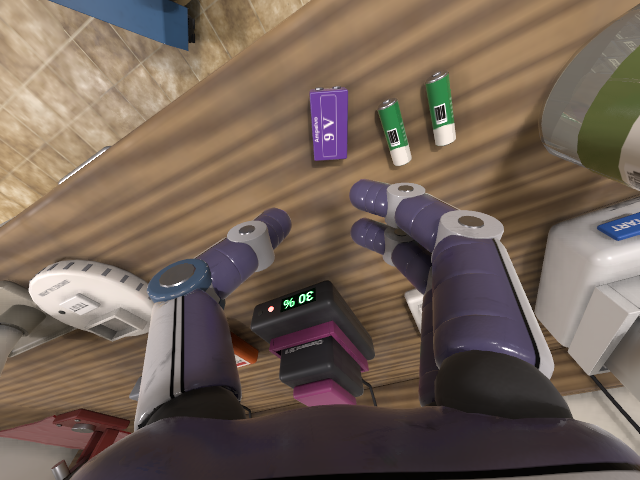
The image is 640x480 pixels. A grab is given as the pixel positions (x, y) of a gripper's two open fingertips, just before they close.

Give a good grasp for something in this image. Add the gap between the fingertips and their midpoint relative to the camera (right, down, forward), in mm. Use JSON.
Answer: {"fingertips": [[371, 143], [416, 120]], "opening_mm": 37, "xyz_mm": [58, -86, 179]}

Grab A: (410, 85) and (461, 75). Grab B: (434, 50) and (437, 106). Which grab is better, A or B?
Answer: A

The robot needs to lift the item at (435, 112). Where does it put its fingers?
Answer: [[414, 121], [462, 97]]

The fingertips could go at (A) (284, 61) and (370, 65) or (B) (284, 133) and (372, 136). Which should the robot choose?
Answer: B

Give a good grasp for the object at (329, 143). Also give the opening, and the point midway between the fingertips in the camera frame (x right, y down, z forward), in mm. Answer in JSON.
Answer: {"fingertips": [[298, 124], [360, 121]], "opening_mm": 47, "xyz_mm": [7, -90, 172]}

